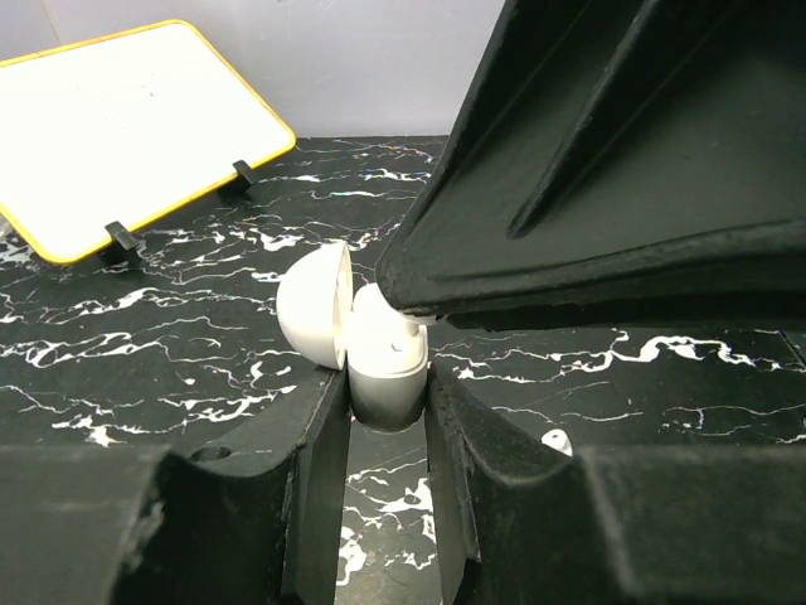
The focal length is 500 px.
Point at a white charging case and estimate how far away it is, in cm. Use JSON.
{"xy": [329, 327], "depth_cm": 11.6}
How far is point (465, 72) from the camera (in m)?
0.635
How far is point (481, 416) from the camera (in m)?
0.095
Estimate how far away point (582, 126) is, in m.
0.071
